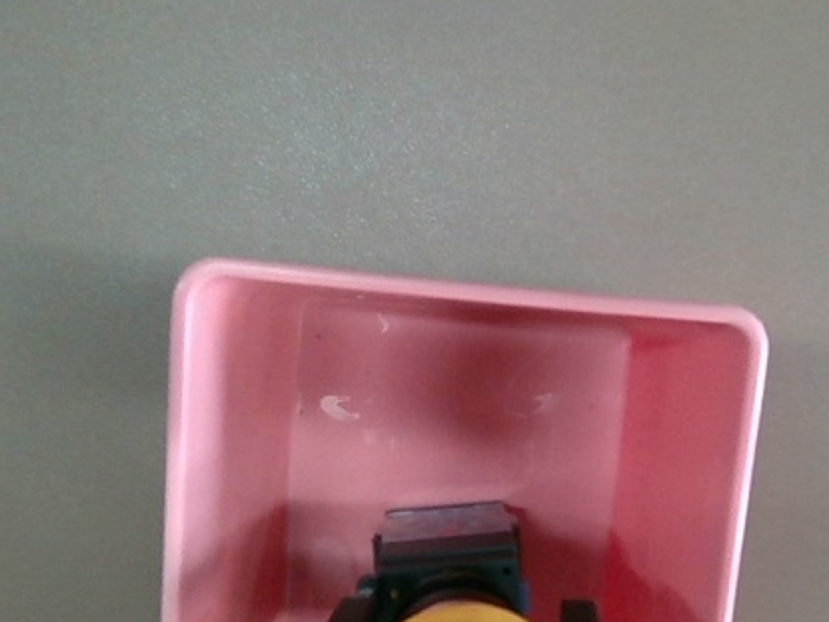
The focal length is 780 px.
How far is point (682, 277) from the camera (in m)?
0.214
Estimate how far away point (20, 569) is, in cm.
20.6
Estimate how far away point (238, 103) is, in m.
0.196
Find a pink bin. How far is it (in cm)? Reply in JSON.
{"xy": [342, 397], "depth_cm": 20.7}
